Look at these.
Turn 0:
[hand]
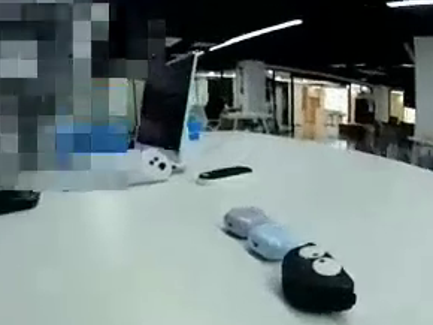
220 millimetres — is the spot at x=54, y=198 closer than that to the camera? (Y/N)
N
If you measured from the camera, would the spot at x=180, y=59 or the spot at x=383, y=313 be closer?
The spot at x=383, y=313 sits closer.
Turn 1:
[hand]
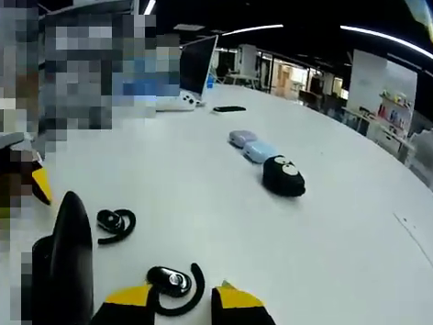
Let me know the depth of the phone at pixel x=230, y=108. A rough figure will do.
The phone at pixel x=230, y=108 sits about 584 millimetres away.
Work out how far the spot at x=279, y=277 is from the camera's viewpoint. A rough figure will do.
About 134 millimetres from the camera.
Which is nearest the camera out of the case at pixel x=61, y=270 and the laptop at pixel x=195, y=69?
Closer: the case
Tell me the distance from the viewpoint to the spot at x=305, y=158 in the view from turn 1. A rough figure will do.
Around 355 millimetres.
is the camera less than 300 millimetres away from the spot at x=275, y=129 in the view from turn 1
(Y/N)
N
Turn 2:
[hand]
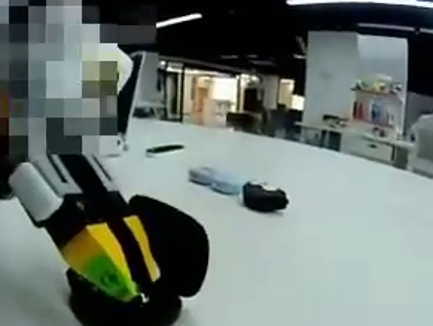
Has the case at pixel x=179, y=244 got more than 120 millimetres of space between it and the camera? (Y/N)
Y
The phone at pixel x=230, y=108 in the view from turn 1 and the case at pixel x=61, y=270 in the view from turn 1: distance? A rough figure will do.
577 millimetres or so.
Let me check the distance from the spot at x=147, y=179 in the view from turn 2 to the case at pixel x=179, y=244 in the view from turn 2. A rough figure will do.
Approximately 345 millimetres.
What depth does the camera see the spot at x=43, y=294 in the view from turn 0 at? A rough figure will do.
Its depth is about 217 millimetres.
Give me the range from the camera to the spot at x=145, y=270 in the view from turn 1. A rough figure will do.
Maybe 126 millimetres.
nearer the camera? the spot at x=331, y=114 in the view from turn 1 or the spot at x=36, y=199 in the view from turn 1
It's the spot at x=36, y=199 in the view from turn 1.
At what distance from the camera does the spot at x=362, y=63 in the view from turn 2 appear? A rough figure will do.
It's roughly 3710 millimetres from the lens.
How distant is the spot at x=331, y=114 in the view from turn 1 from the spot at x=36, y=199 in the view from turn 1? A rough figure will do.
Just about 5467 millimetres.
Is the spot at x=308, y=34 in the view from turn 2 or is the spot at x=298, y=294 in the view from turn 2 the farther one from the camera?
The spot at x=308, y=34 in the view from turn 2 is the more distant one.
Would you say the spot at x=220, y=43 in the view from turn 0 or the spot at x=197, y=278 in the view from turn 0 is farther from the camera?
It would be the spot at x=220, y=43 in the view from turn 0.
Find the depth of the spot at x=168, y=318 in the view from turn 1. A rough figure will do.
About 95 millimetres.
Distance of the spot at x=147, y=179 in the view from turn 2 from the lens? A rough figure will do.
Depth: 528 millimetres.
